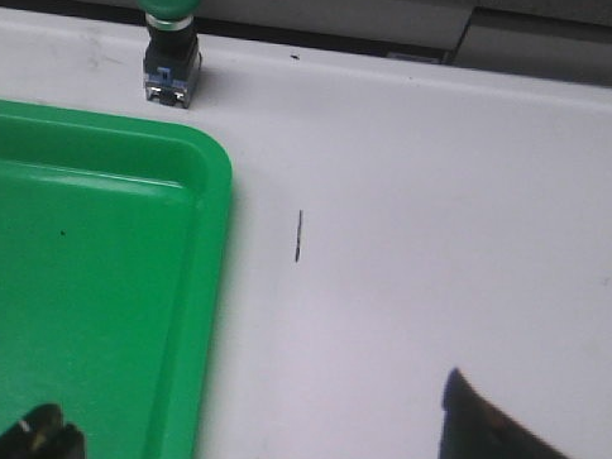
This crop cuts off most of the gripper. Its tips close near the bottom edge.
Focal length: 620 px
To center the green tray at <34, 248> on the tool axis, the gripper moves 12.5 cm to the left and 4.0 cm down.
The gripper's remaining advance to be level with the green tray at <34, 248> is 24.1 cm.
